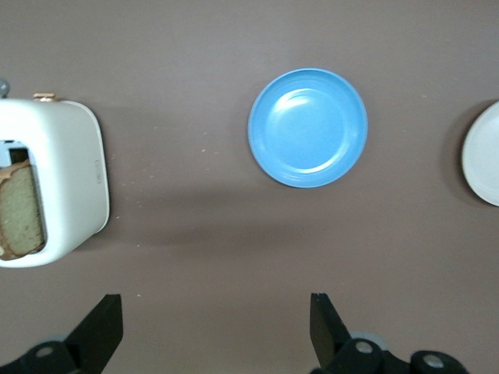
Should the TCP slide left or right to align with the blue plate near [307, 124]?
The blue plate near [307, 124] is positioned to the gripper's right.
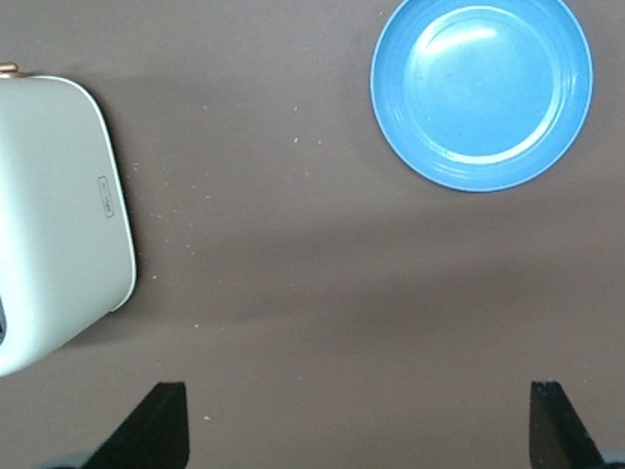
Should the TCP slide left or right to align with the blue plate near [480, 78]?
The blue plate near [480, 78] is positioned to the gripper's right.
